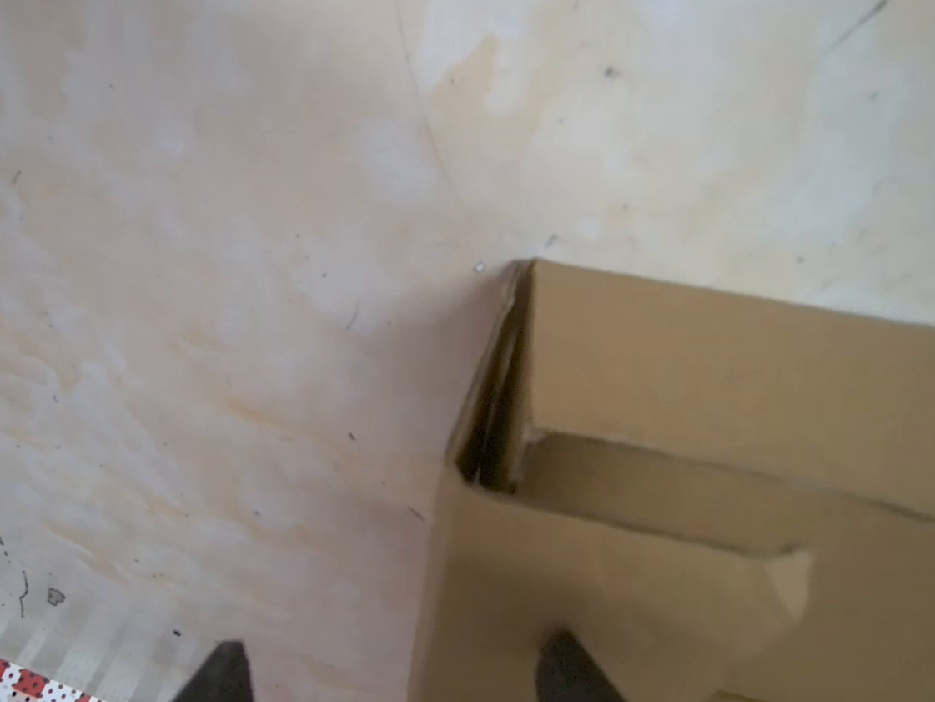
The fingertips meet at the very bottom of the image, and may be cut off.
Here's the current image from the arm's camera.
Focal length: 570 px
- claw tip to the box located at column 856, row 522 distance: 7 cm.
